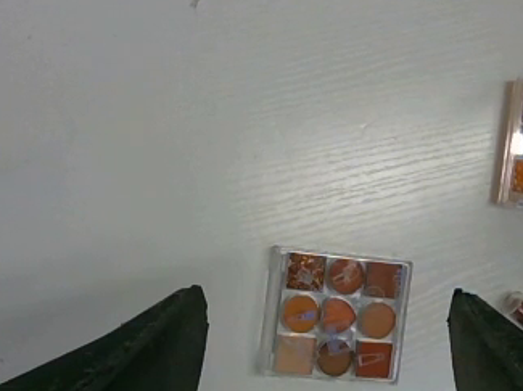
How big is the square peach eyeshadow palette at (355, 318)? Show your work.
Real size ≈ 7.3 cm
Edges: (267, 309), (404, 324)
Size in pixels = √((404 − 267)² + (324 − 309)²) = 138 px
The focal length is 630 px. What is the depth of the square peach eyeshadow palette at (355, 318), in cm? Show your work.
Distance from the camera = focal length × real size / size in pixels = 630 × 7.3 / 138 = 33.3 cm
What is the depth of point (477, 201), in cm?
34.6
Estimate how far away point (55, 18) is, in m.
0.284
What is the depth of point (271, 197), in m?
0.315
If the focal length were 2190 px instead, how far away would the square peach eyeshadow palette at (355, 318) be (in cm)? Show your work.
Distance from the camera = focal length × real size / size in pixels = 2190 × 7.3 / 138 = 115.8 cm
